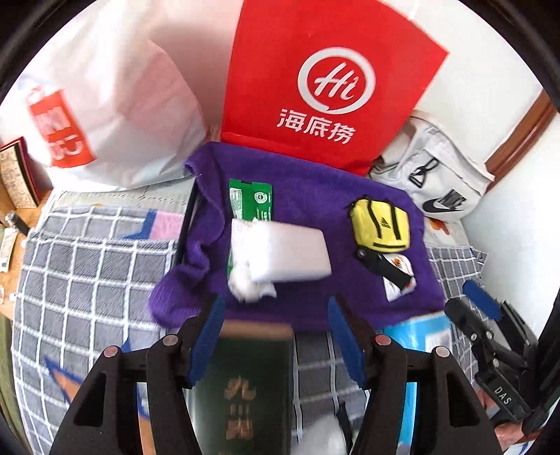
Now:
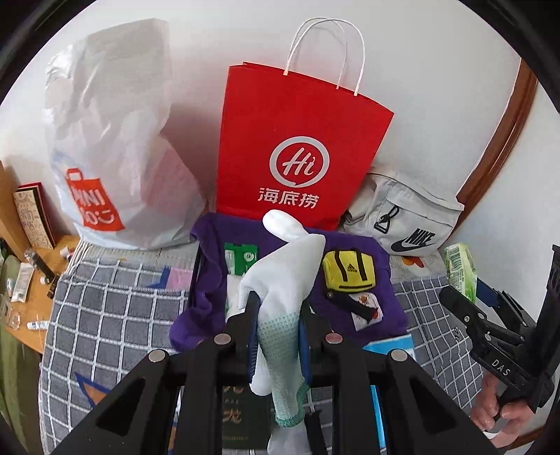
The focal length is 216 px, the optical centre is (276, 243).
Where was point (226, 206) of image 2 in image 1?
[233, 133]
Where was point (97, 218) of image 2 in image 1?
[62, 149]
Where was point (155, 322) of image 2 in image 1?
[134, 286]
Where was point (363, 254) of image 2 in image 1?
[397, 209]
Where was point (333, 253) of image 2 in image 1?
[365, 202]
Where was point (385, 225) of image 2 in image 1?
[420, 178]
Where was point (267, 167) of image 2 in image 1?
[295, 82]
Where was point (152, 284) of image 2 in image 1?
[131, 234]
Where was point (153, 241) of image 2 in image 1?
[135, 176]
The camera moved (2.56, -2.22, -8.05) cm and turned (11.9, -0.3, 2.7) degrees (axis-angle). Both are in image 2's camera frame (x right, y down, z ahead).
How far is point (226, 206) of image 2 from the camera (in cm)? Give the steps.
In image 1: (233, 133)
Lens distortion: too large to triangulate
Estimated depth ≈ 34.9 cm
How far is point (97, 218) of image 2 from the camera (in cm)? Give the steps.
In image 1: (62, 149)
Lens distortion: too large to triangulate
Estimated depth ≈ 20.8 cm
